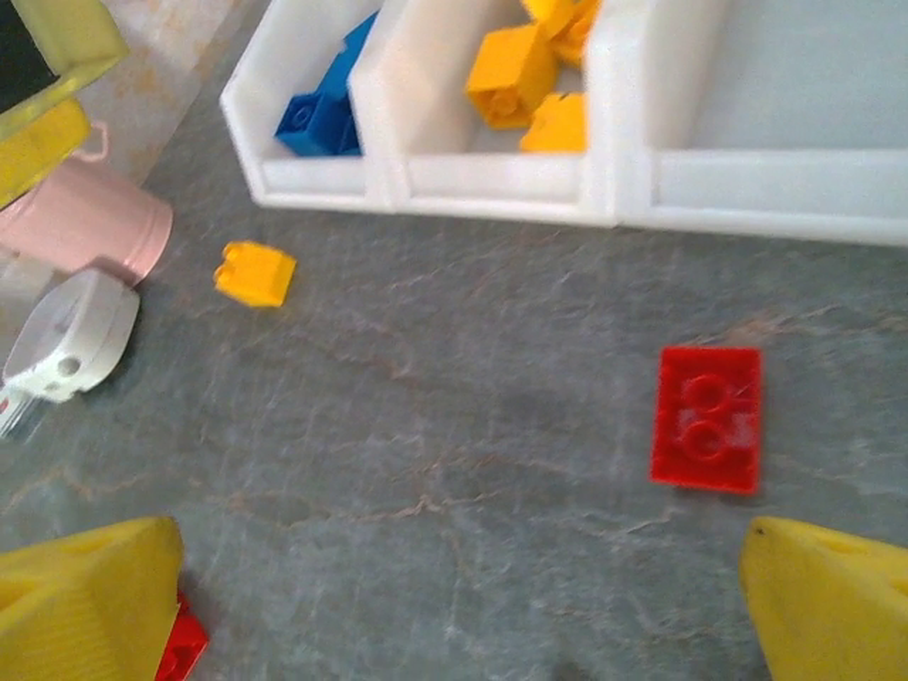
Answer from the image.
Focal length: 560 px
Prompt: To avoid crossing, the arm entering from the image's left edge should take which object, the yellow brick near x=515, y=70 or the red lego near x=707, y=410? Answer in JSON.
Response: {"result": "the yellow brick"}

Prompt: Is the pixel column number of the red lego near x=707, y=410 lower than that of the image's centre column? Answer in JSON.
Response: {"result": "no"}

Prompt: After mirroring the image top-to-bottom, which would appear higher, the red lego near x=707, y=410 or the yellow brick near x=515, y=70? Answer in JSON.
Response: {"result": "the red lego"}

Prompt: Measuring distance in pixels from the image's bottom edge, which of the red lego near x=707, y=410 or the yellow brick near x=515, y=70 is farther? Answer in JSON.
Response: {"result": "the yellow brick"}

